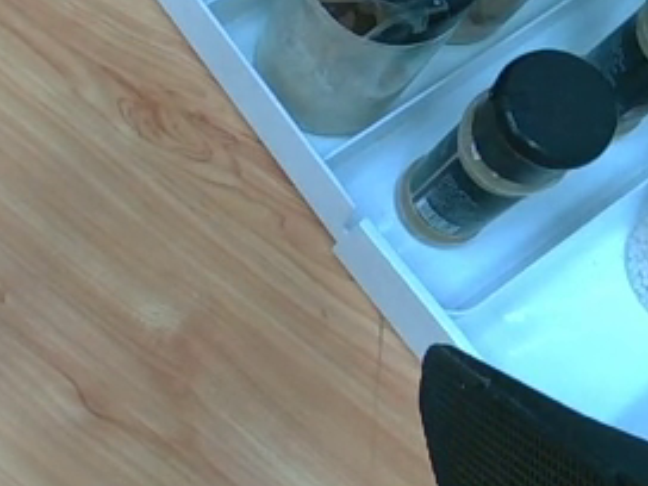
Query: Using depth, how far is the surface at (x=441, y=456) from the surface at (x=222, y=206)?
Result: My estimate is 25.4 cm.
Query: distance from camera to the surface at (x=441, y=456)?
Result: The depth is 14.7 cm.
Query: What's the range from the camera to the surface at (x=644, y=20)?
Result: The depth is 37.3 cm.
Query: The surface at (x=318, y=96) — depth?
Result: 37.0 cm.
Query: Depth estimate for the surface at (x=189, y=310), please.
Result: 37.4 cm from the camera.
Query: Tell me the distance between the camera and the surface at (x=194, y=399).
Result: 36.5 cm, roughly.
